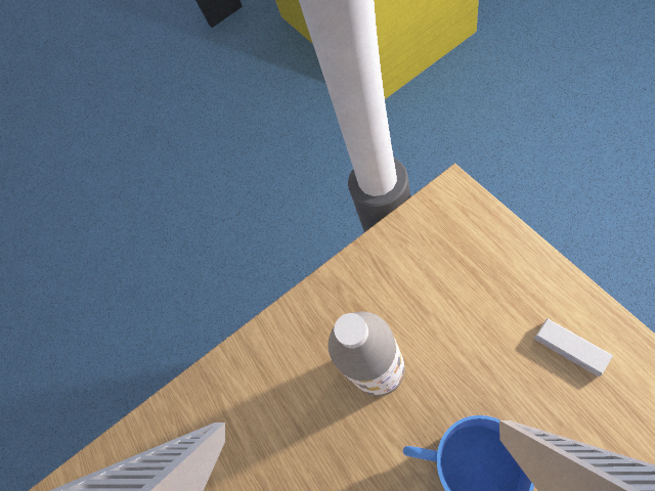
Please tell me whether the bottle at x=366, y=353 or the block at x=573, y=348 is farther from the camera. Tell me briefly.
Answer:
The block is the farther one.
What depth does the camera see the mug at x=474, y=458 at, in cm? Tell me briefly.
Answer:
I'd say 53 cm.
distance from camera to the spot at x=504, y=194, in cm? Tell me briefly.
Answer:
It's about 161 cm away.
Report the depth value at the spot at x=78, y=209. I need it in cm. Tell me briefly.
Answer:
That's 205 cm.
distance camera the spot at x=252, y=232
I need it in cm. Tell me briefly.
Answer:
Roughly 179 cm.
